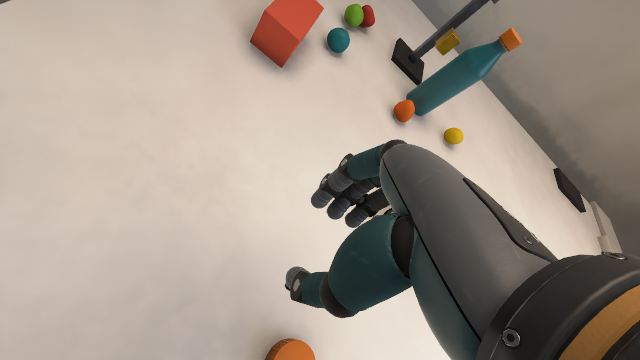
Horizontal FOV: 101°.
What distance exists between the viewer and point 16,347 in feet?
0.59

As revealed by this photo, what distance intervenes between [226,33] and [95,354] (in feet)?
1.28

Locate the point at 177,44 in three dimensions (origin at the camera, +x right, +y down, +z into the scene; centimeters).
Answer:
(-17.9, -17.0, 33.2)

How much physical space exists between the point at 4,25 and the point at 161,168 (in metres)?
0.18

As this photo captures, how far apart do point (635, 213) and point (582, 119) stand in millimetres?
796

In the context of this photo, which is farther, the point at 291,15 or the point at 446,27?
the point at 446,27

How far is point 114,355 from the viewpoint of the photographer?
205 millimetres

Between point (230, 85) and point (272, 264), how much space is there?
0.24m

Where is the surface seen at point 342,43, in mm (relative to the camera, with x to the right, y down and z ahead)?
(42, -256, 496)

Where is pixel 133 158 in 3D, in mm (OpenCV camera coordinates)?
(-183, -21, 260)

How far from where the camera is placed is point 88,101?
0.26m

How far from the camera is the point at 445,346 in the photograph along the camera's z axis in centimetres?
7.4

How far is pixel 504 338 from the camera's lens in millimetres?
55

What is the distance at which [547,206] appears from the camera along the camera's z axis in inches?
36.63

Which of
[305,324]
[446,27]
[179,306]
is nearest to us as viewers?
[179,306]

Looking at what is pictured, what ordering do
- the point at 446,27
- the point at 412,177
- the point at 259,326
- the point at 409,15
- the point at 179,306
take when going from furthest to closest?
the point at 409,15 → the point at 446,27 → the point at 259,326 → the point at 179,306 → the point at 412,177

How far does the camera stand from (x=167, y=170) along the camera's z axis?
27.3 centimetres

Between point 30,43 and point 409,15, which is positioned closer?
point 30,43

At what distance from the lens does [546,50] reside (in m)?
1.01

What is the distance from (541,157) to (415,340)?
1.14 metres

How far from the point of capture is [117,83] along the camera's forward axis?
0.28 metres

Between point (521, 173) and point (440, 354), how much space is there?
766 millimetres

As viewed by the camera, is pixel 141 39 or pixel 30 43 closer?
pixel 30 43
